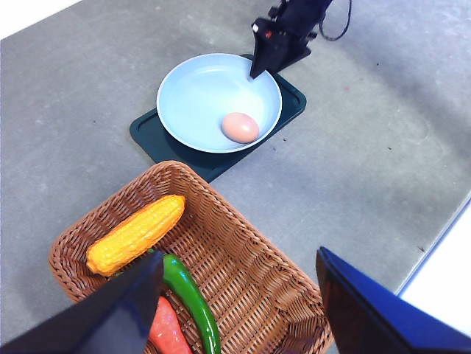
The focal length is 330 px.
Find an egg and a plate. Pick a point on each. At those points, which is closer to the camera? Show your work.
Egg: pixel (239, 127), depth ~ 51.3 cm
Plate: pixel (210, 86), depth ~ 59.6 cm
Comparison: 51.3 < 59.6
Closer: egg
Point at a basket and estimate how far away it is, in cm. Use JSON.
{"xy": [266, 304], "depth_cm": 41.7}
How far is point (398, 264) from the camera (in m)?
0.453
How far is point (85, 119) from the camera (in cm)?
56.1
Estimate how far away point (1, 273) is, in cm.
43.6
